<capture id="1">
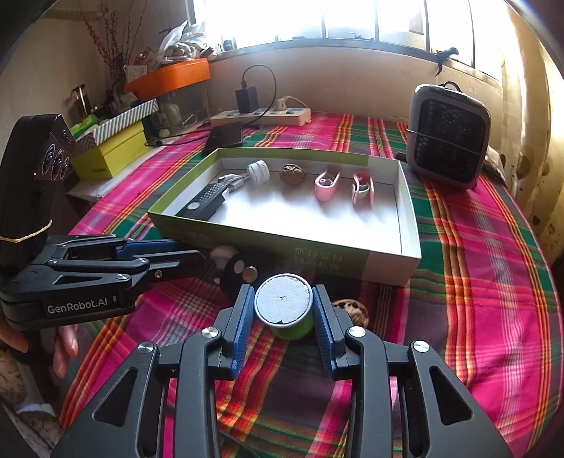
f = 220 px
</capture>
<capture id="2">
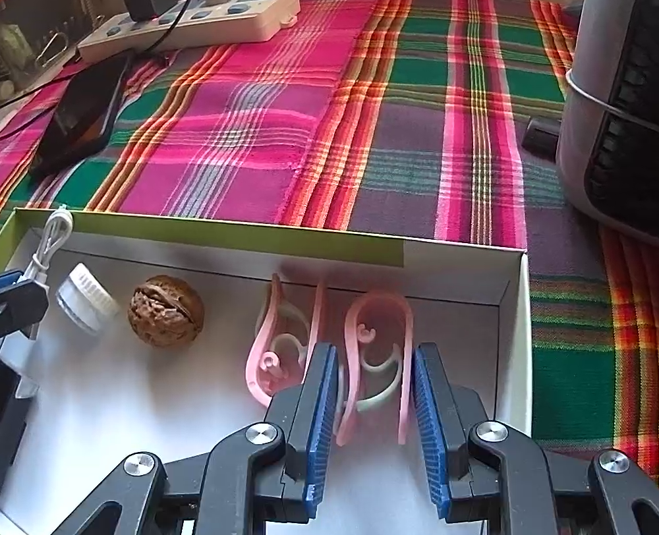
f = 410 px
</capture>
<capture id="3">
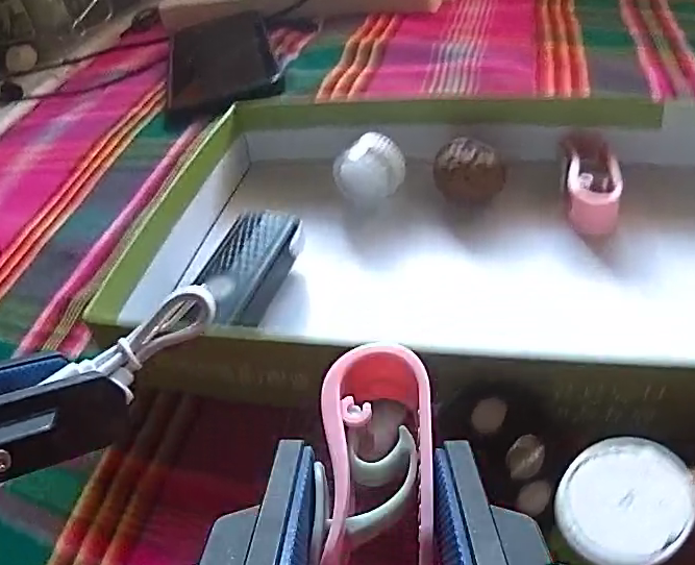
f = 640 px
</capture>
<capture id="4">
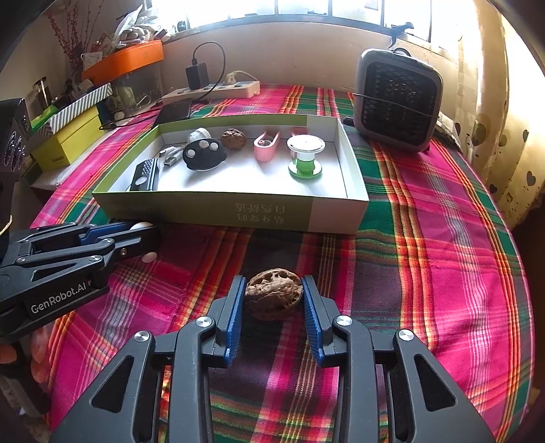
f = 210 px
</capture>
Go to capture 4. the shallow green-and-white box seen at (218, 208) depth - 14cm
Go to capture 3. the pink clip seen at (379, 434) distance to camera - 12cm
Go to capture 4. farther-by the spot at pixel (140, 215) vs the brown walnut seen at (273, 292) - 6cm
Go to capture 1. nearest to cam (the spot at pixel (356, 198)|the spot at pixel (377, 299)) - the spot at pixel (377, 299)
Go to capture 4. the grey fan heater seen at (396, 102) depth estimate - 19cm
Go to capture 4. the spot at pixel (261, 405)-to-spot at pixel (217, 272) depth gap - 5cm
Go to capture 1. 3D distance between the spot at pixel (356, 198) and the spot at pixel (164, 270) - 18cm
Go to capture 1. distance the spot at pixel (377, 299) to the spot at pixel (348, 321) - 7cm
